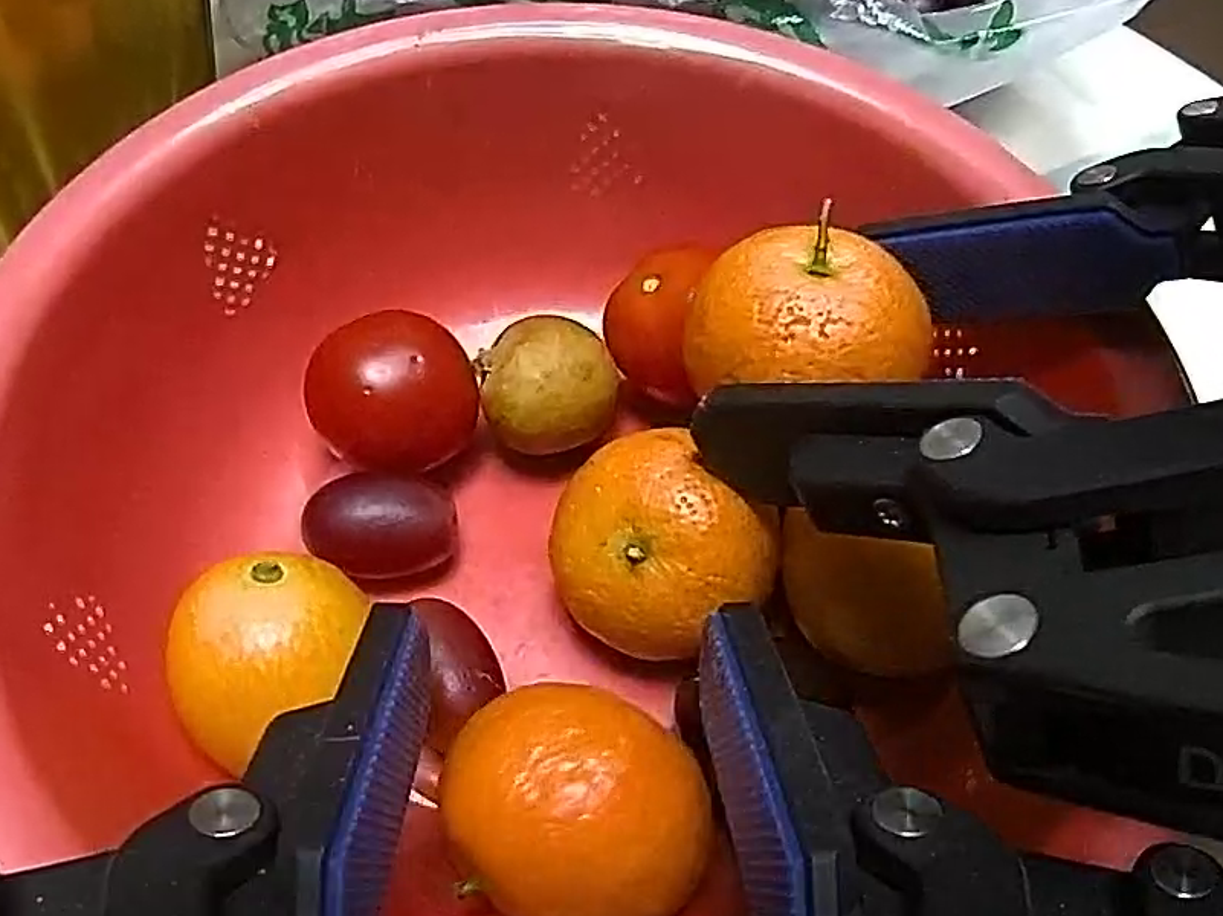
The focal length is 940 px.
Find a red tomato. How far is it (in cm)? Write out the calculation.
Location: (645, 307)
Opposite edges: (644, 394), (665, 247)
Span in pixels = sqrt((665 - 644)**2 + (394 - 247)**2) = 148 px
Real span ~ 2.8 cm
Depth = focal length * real span / span in pixels = 940 * 2.8 / 148 = 17.8 cm
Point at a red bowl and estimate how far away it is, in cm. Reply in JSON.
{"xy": [110, 431], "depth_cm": 14.4}
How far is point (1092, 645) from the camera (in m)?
0.061
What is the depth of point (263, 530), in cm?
16.5
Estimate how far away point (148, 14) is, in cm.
17.6
